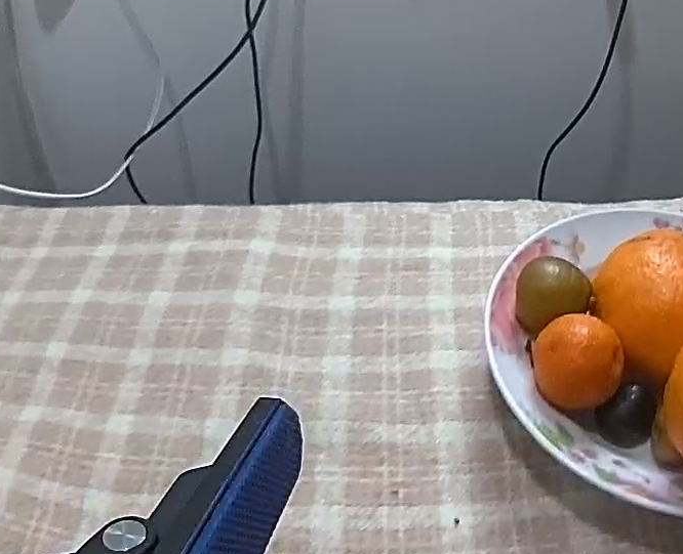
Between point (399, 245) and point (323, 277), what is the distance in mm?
47

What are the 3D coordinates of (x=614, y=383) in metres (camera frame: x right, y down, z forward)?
(0.102, 0.042, 0.221)

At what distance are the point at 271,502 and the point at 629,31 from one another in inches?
18.32

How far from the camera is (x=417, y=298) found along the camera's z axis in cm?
31.4

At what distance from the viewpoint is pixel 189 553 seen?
8.1 centimetres

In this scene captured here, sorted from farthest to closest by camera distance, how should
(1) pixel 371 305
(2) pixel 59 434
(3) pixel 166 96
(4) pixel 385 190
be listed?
(4) pixel 385 190 > (3) pixel 166 96 > (1) pixel 371 305 > (2) pixel 59 434

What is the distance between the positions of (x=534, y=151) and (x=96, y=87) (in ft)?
1.271

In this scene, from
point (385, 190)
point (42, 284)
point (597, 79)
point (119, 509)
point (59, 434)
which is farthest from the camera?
point (385, 190)

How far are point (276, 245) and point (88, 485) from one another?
16.5cm

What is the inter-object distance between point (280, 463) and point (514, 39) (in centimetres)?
42.6

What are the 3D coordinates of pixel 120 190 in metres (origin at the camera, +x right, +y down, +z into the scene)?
(-0.213, -0.076, 0.572)

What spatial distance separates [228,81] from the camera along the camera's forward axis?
0.497m

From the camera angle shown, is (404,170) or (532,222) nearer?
(532,222)

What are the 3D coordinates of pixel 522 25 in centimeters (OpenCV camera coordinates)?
(13.3, -19.4, 44.3)

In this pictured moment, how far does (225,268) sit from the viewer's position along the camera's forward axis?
1.101 feet

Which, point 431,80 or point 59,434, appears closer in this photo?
point 59,434

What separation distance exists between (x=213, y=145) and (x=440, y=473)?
0.384 meters

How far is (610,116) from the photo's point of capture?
1.599 ft

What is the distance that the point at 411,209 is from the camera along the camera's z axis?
0.375m

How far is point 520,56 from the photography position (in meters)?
0.461

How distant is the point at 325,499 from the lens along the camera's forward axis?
236mm

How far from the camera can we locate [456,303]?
1.014 feet
